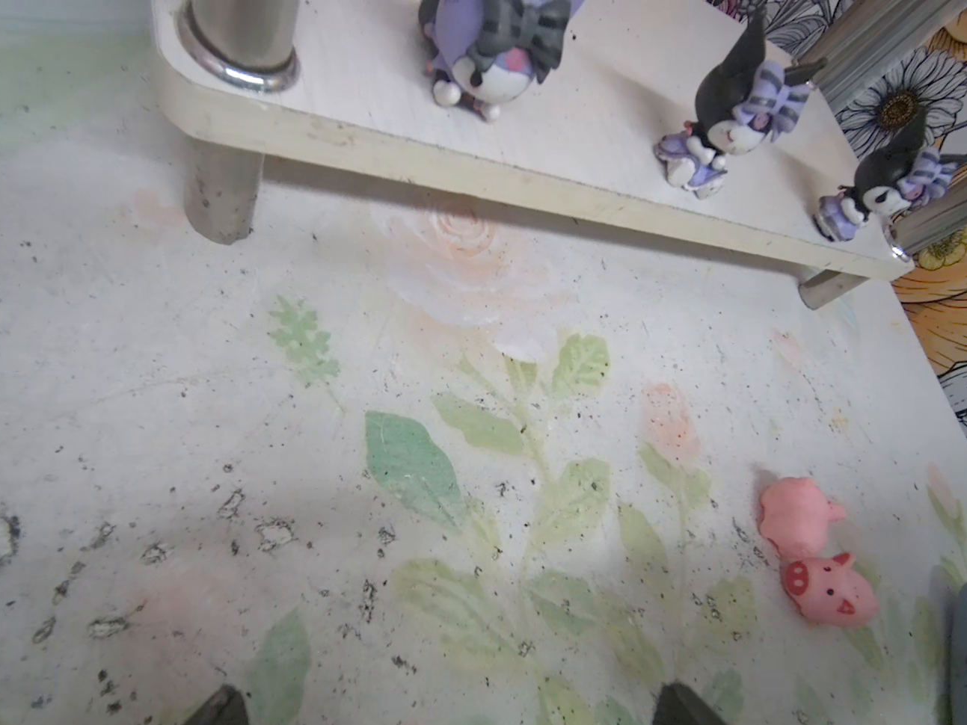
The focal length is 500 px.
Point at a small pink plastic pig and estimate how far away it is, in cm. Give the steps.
Pixel: (825, 587)
Endpoints: (799, 609), (860, 575)
Span in pixels = √((860 - 799)² + (609 - 575)²) = 70 px
Physical span ≈ 3.6 cm
Distance = focal length · physical span / span in pixels = 500 · 3.6 / 70 = 25.7 cm
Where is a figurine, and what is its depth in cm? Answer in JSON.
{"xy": [750, 101], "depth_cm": 20.0}
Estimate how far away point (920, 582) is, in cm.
35.7
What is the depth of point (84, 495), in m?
0.142
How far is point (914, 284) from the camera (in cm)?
61.3
